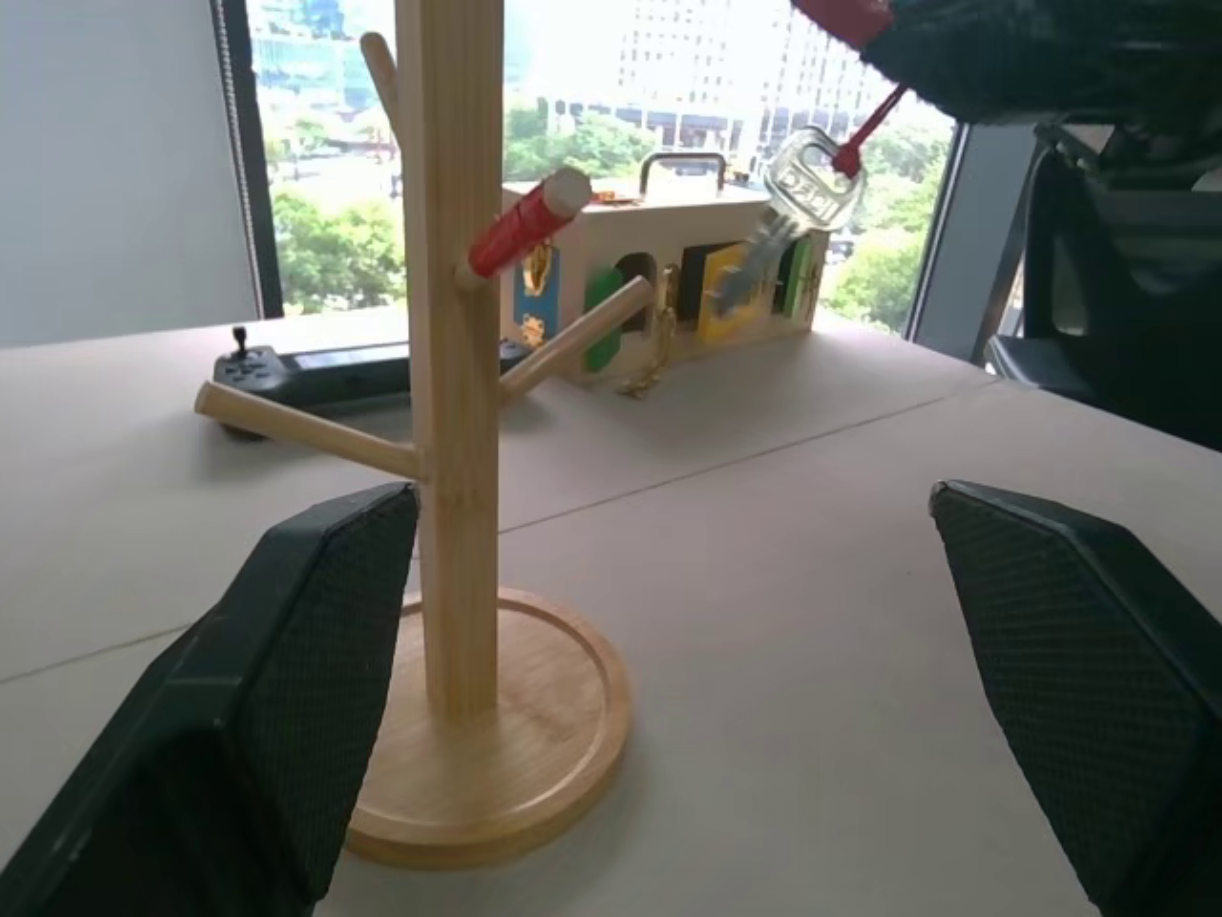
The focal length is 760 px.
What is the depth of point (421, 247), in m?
0.194
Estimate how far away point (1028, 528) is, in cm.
8.1
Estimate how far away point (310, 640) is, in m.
0.069
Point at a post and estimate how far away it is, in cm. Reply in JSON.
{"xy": [447, 71], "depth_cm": 17.8}
